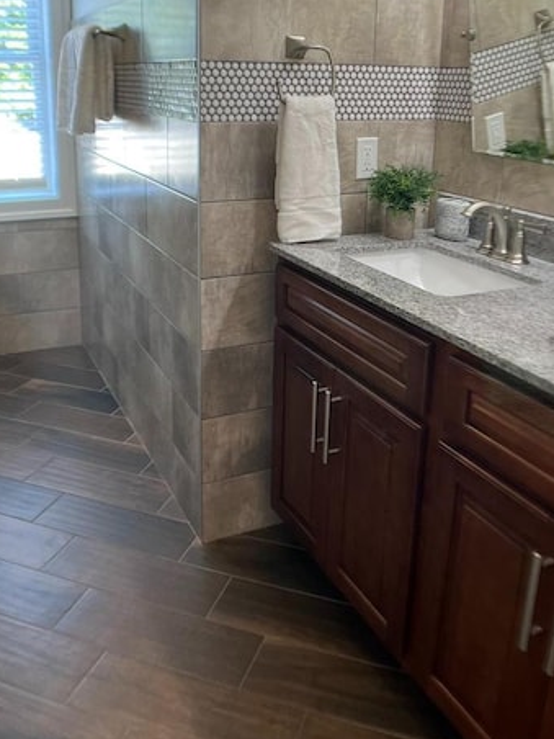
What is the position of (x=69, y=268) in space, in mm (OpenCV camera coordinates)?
(-1068, -528, 3697)

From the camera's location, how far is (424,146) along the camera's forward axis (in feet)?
7.36

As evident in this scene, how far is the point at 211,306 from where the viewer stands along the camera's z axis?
2.10 m

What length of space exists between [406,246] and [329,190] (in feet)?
0.93

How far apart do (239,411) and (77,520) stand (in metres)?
0.68

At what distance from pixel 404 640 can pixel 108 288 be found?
1986 millimetres

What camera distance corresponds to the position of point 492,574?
1432mm

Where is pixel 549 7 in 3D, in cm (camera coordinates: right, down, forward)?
(70, -92, 173)

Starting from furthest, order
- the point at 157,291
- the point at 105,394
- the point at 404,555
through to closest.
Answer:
the point at 105,394, the point at 157,291, the point at 404,555

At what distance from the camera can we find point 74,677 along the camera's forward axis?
74.7 inches

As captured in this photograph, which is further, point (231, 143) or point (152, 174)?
point (152, 174)

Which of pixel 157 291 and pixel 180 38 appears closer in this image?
pixel 180 38

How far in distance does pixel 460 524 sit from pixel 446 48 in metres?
1.43

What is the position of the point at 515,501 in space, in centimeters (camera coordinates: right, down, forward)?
(43, 23, 134)

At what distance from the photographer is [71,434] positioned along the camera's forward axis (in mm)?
3003

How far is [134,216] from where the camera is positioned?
8.52ft

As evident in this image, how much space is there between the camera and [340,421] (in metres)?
1.88

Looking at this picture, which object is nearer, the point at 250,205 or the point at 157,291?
the point at 250,205

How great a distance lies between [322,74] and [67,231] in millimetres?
2031

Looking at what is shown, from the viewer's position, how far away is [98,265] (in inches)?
129

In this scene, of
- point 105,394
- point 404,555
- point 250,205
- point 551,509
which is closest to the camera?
point 551,509

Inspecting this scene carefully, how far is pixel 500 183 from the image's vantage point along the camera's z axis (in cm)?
203

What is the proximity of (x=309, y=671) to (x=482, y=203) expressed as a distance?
4.31 feet
